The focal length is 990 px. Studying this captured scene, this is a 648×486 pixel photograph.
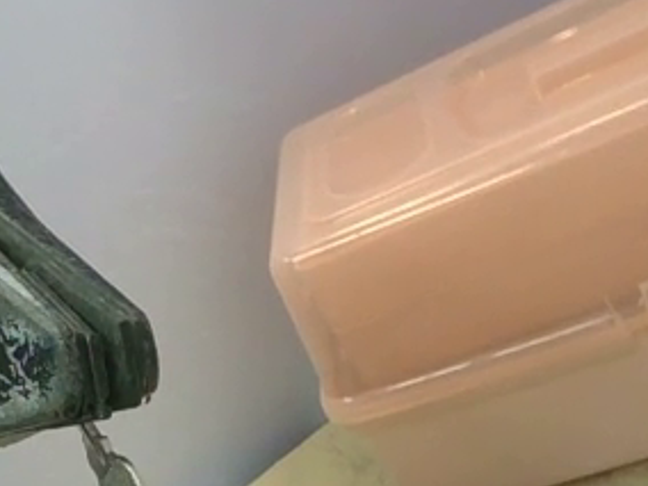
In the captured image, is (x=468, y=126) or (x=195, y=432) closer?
(x=468, y=126)

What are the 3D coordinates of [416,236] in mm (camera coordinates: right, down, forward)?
(45, -3, 522)

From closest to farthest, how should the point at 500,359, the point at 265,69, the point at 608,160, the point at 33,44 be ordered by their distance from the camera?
the point at 608,160 → the point at 500,359 → the point at 33,44 → the point at 265,69

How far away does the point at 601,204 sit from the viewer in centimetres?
51.1

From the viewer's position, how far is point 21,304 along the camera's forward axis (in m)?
0.14

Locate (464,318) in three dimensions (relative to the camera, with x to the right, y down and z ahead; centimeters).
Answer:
(7.1, 4.0, 53.8)

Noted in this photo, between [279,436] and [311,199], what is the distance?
0.28m

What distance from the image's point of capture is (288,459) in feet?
2.43

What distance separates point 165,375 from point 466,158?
0.31 metres

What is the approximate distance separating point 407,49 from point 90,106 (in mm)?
250

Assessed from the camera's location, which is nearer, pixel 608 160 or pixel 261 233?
pixel 608 160

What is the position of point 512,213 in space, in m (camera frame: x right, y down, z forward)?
(0.090, -0.014, 0.514)

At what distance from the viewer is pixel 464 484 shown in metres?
0.60

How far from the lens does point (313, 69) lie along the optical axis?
74.1 centimetres

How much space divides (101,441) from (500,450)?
1.473 feet

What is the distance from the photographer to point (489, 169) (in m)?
0.51

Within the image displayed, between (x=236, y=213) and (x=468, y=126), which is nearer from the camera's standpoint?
(x=468, y=126)

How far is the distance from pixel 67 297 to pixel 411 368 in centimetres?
41.2

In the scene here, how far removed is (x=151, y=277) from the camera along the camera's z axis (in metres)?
0.71

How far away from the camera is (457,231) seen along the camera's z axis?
520 millimetres

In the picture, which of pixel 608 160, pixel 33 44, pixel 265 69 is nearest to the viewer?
pixel 608 160

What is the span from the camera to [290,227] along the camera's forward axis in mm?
558

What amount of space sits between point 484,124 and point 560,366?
13.3 cm
